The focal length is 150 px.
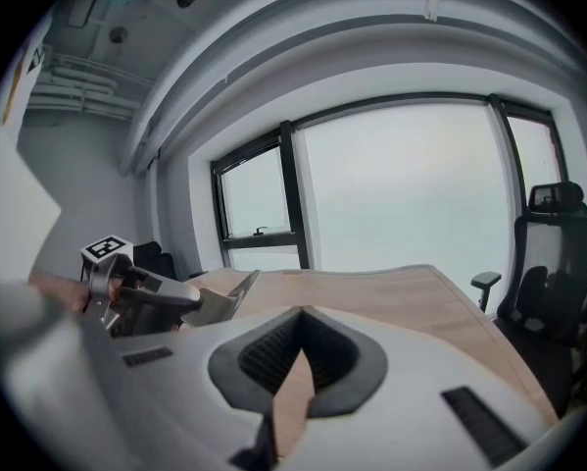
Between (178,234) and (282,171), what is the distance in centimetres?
128.8

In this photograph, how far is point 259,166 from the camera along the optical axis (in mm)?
1225

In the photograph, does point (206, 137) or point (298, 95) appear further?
point (206, 137)

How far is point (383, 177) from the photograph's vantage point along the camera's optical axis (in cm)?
83.8

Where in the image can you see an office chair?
[555, 258]

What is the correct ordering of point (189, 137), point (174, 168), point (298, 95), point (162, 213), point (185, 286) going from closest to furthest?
point (185, 286)
point (298, 95)
point (189, 137)
point (174, 168)
point (162, 213)

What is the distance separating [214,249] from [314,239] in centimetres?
99.8

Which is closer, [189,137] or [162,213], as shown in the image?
[189,137]

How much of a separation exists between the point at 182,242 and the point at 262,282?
1.18m

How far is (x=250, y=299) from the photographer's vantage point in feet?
1.85

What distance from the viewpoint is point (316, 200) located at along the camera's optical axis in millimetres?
1071

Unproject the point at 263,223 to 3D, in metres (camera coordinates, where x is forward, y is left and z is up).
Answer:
(1.309, 0.273, 0.110)

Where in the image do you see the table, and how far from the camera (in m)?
(405,297), 0.376 m

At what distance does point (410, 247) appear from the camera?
828 mm

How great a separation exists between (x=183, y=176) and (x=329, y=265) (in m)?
1.60

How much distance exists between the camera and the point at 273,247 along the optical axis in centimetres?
125.9

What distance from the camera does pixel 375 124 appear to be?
79.0 centimetres

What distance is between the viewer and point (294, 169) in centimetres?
100.2

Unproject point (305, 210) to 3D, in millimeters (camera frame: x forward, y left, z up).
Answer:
(1070, -86, 184)
